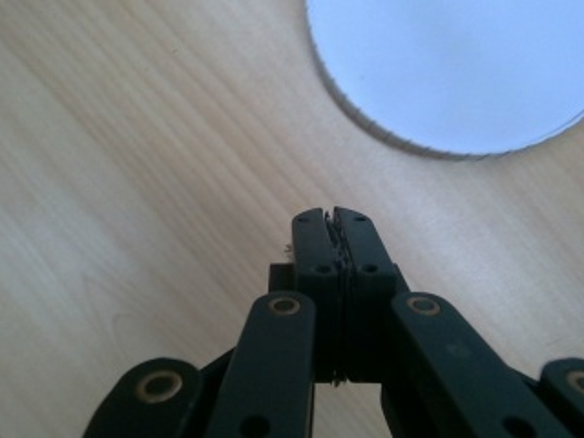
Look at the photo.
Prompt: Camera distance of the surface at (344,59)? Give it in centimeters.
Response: 20.3 cm

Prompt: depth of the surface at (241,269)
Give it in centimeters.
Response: 21.7 cm

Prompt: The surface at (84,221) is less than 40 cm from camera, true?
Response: yes

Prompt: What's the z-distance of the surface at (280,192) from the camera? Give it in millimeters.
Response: 216 mm

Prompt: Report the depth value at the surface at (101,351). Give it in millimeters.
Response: 222 mm

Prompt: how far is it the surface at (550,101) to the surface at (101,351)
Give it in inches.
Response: 10.7 in

